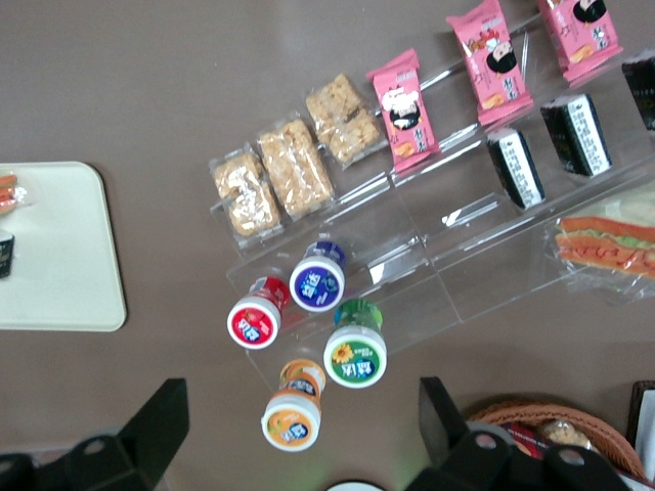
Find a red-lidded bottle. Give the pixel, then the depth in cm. (254,323), 41.4 centimeters
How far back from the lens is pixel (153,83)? 52.4 centimeters
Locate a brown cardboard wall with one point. no brown cardboard wall in view
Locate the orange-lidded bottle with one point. (292,419)
